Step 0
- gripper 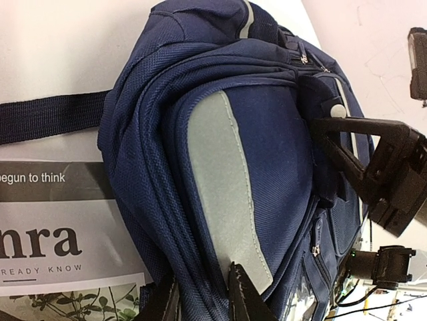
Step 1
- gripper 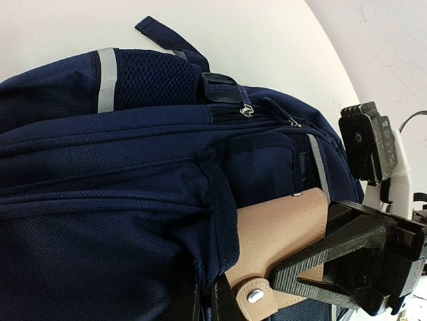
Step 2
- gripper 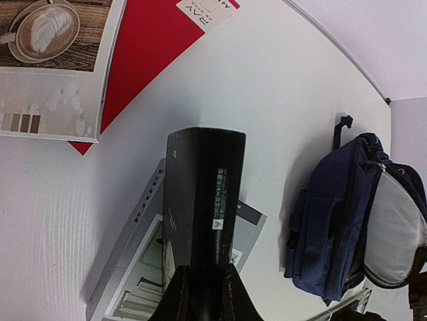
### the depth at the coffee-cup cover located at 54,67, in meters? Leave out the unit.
0.162

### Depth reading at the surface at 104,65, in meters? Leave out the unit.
0.183

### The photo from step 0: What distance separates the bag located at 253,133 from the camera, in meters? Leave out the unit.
0.108

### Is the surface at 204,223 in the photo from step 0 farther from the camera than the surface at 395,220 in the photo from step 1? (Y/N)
N

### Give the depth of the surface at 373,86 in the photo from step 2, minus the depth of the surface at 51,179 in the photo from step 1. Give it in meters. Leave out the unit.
0.495

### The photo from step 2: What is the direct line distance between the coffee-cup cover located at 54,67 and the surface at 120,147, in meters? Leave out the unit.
0.116

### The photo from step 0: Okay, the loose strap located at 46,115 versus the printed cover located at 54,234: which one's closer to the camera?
printed cover

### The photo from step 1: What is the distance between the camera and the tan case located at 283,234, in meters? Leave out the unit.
0.106

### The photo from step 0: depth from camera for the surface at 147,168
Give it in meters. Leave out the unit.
0.077

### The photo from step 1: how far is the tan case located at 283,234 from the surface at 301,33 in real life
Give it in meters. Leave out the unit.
0.422

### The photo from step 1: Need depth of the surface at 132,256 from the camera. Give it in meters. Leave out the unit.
0.092

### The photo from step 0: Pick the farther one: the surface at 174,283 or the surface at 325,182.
surface at 325,182

